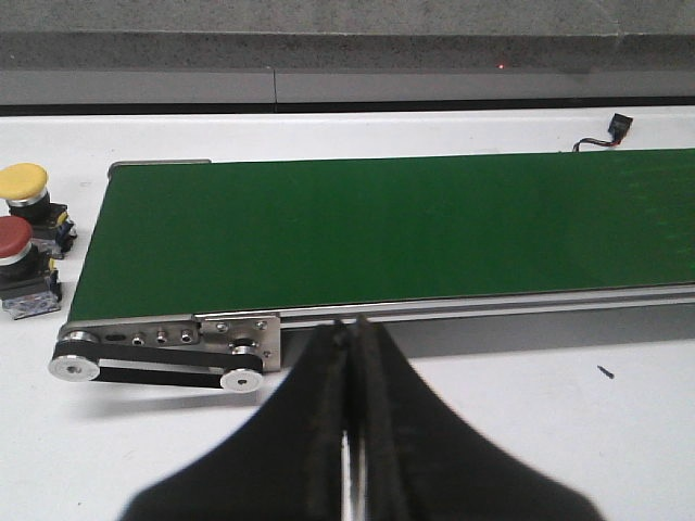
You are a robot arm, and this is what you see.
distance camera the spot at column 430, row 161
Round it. 0.45 m.
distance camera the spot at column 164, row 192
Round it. 0.41 m.
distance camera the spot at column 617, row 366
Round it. 0.40 m.
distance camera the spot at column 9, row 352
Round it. 0.38 m.
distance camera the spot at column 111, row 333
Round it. 0.33 m.
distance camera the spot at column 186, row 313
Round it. 0.33 m.
